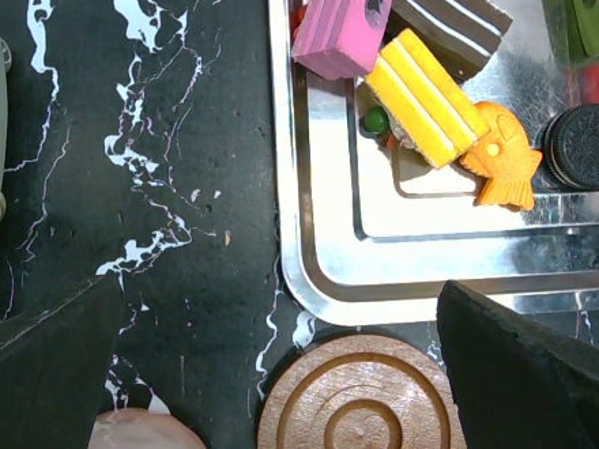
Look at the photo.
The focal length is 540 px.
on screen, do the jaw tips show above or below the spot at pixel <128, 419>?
above
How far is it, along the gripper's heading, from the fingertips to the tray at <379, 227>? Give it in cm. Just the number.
10.3
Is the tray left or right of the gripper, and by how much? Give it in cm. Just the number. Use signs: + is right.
5.3
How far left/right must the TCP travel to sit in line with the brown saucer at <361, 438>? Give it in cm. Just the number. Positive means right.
4.2
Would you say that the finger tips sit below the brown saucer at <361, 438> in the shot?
no
